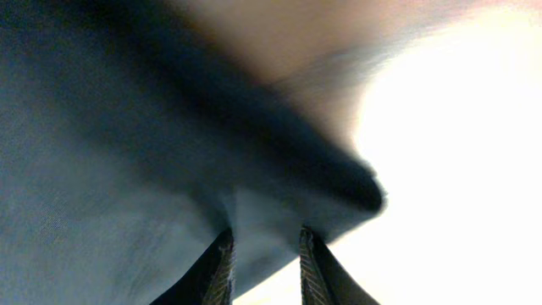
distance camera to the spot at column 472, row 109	2.5 inches
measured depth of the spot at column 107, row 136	3.2 inches
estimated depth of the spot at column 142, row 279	4.8 inches
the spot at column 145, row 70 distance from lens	2.6 inches
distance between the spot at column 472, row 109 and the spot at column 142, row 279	5.4 inches
